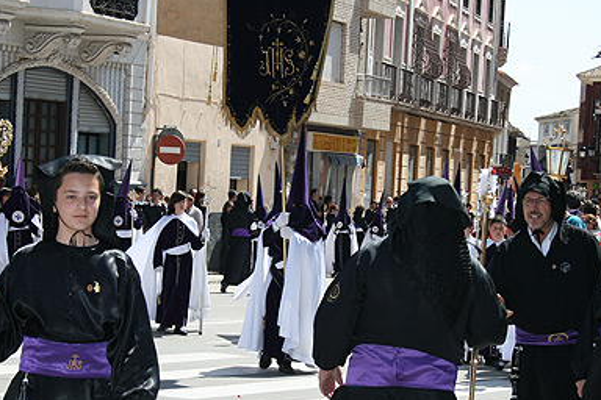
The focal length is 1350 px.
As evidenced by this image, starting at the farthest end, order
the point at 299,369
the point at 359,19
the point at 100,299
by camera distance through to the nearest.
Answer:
the point at 359,19 → the point at 299,369 → the point at 100,299

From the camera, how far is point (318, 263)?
15.1 metres

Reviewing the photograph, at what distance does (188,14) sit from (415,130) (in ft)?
46.7

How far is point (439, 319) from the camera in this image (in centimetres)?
566

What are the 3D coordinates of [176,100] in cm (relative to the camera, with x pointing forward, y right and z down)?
(2978, -274, -219)

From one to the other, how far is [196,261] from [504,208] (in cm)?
417

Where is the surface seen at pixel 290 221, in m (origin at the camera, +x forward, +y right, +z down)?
(15.00, -0.11, 0.24)

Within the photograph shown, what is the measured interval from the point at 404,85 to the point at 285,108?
2766 centimetres

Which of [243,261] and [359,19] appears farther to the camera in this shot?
[359,19]

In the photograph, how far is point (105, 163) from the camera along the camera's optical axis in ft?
18.6

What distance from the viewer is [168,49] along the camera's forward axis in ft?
96.8

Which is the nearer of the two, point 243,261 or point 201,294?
point 201,294

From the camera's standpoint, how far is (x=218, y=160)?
31.9m

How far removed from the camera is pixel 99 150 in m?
27.3

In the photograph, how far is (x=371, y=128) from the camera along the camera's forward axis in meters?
40.4

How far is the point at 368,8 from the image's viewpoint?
129 ft

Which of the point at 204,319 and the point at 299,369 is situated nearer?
the point at 299,369

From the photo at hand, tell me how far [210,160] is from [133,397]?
86.1 ft

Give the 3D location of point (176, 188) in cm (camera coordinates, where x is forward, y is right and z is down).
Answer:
(2993, -276, -26)

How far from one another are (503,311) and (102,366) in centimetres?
176

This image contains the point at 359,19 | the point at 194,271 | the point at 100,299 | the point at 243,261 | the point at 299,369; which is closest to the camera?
the point at 100,299

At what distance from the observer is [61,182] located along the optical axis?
18.1 ft

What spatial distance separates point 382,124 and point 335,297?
3547 centimetres
